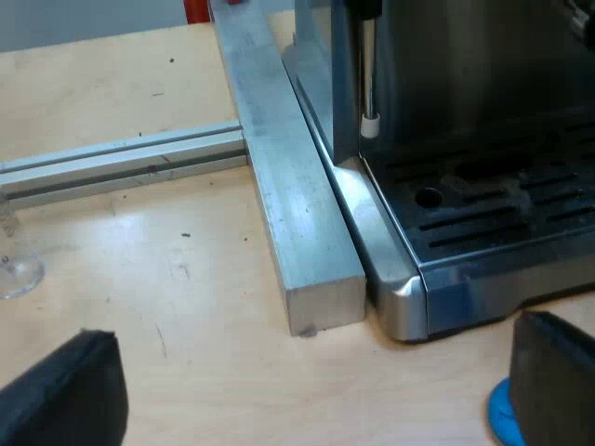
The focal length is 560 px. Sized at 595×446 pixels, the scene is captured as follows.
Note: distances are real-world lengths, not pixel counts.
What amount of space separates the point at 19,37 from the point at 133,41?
0.284 metres

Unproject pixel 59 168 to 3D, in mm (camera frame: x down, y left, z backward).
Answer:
(-57, 205, -473)

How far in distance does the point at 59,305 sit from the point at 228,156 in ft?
0.598

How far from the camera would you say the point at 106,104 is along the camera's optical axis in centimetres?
57.9

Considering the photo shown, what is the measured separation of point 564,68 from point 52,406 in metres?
0.419

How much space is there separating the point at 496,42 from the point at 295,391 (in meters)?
0.265

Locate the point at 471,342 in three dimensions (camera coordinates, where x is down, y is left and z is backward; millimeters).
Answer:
(68, -108, -367)

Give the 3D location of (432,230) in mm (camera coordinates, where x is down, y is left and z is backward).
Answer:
(-4, -81, -359)

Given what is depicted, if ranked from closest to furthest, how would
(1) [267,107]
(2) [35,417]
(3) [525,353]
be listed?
(2) [35,417] → (3) [525,353] → (1) [267,107]

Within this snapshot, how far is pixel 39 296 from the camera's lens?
414mm

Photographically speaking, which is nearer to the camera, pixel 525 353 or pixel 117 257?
pixel 525 353

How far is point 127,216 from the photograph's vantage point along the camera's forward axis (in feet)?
1.527

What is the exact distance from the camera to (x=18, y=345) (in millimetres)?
386

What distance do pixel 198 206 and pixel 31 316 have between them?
149 millimetres

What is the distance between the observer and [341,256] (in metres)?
0.356

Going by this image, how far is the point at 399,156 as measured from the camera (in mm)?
410

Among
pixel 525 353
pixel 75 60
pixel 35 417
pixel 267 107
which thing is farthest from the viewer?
pixel 75 60

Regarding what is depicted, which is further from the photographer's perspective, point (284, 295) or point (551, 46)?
point (551, 46)

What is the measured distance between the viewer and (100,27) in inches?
31.84

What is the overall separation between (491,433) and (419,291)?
0.090 m

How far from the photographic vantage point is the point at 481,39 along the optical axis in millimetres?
375

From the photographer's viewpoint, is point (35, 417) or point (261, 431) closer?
point (35, 417)

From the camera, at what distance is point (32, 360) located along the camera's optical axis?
37.8 centimetres
